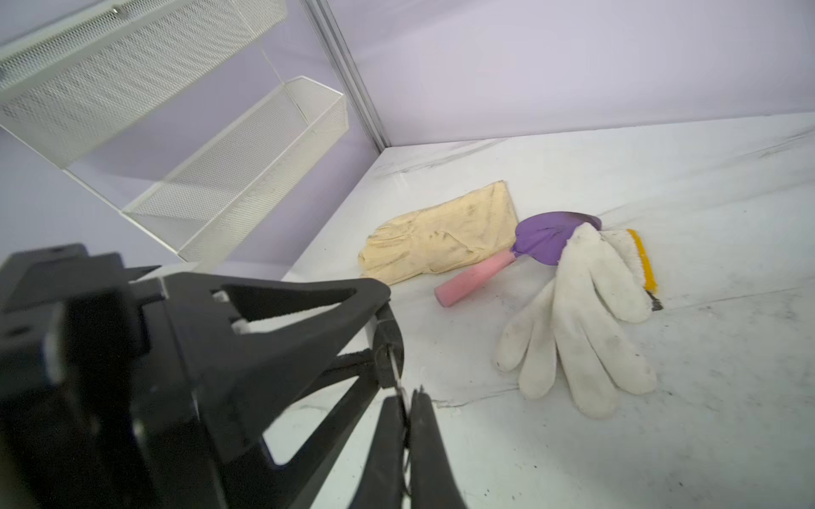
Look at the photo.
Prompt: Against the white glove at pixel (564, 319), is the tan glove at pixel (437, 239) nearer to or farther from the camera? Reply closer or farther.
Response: Farther.

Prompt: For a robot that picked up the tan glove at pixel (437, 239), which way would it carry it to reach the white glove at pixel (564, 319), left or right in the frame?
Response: Right.

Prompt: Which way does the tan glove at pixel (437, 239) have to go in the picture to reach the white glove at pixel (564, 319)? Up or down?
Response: Down.

